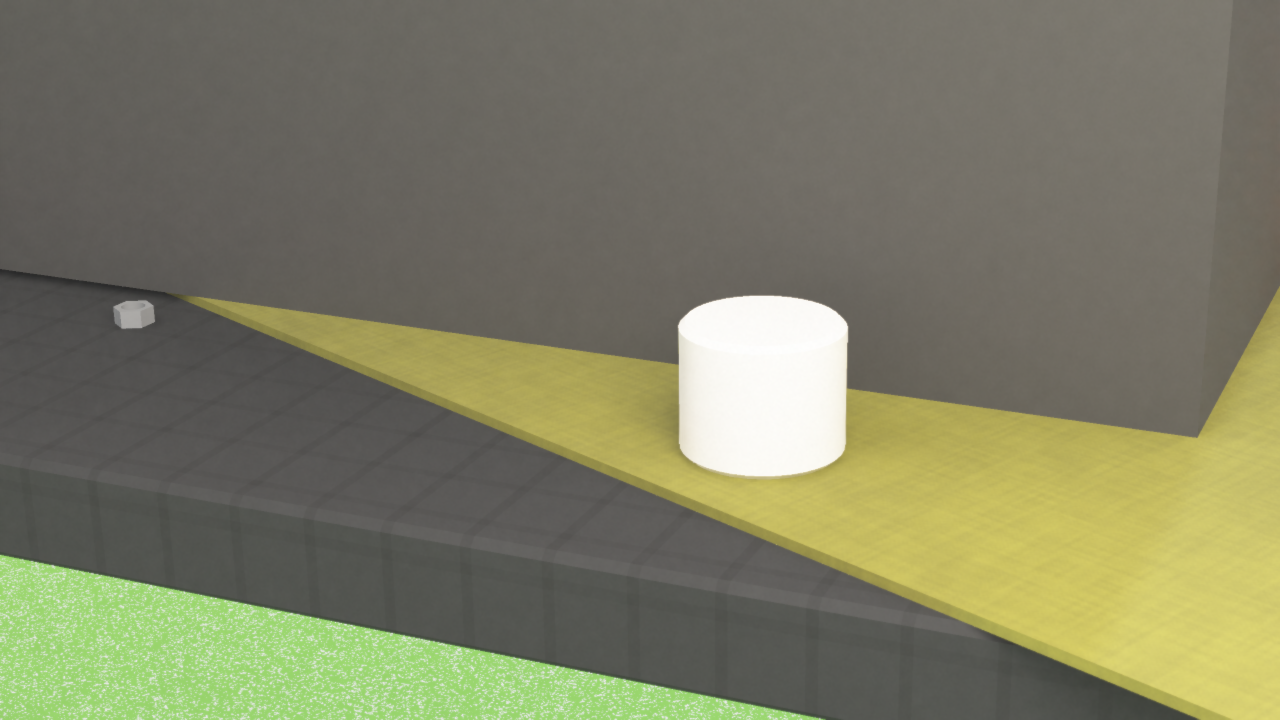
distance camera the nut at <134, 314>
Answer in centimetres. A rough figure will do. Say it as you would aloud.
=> Fifty-seven centimetres
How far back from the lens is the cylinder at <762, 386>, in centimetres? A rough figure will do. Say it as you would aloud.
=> Forty-five centimetres
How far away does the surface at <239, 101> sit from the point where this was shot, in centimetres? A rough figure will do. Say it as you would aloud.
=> Fifty-six centimetres
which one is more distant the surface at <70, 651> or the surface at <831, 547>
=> The surface at <70, 651>
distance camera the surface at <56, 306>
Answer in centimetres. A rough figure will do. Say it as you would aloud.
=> Fifty-nine centimetres
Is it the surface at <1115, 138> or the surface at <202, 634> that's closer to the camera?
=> The surface at <1115, 138>
